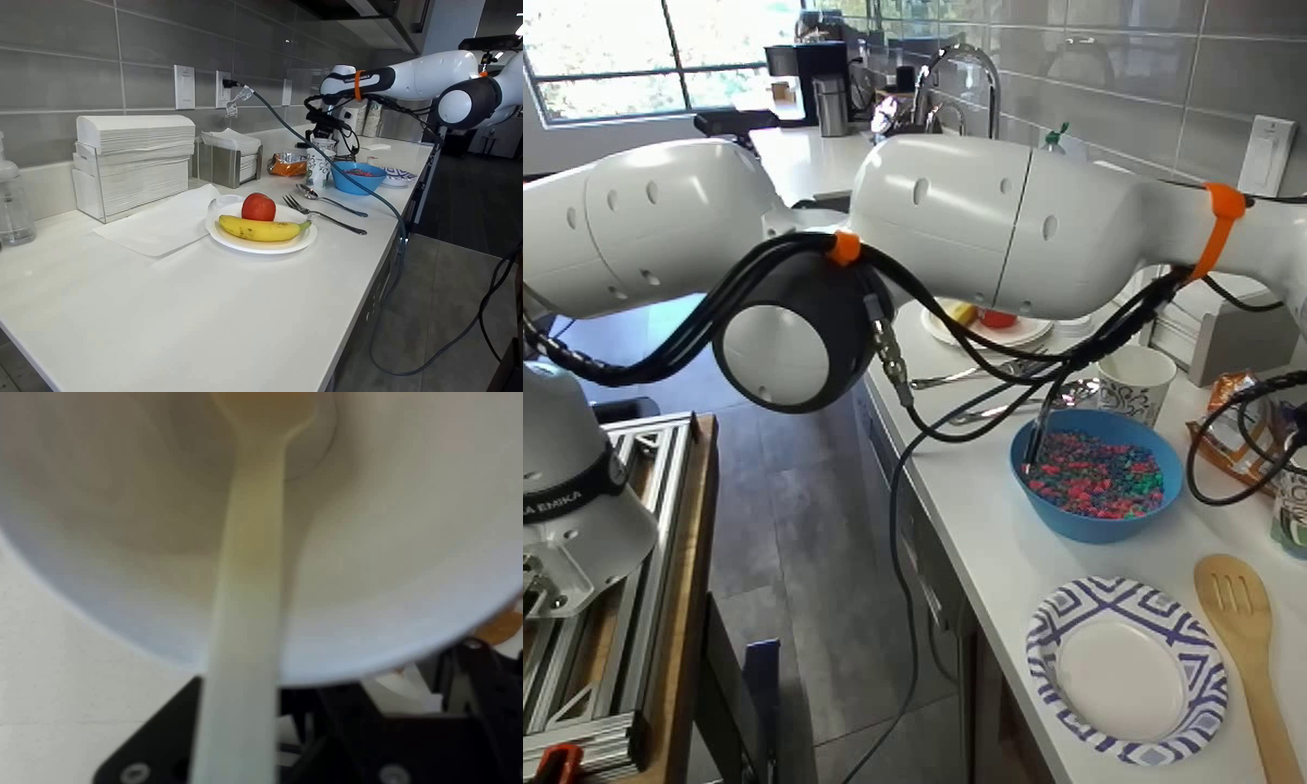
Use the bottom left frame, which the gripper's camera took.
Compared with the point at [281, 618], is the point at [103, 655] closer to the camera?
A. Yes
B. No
B.

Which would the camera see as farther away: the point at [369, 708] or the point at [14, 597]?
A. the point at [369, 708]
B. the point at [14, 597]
B.

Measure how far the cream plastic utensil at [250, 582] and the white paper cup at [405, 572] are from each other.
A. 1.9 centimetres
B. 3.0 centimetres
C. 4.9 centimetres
B.

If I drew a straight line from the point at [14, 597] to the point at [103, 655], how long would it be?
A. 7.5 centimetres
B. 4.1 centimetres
B.

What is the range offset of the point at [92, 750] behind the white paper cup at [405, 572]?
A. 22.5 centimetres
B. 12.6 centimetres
B.

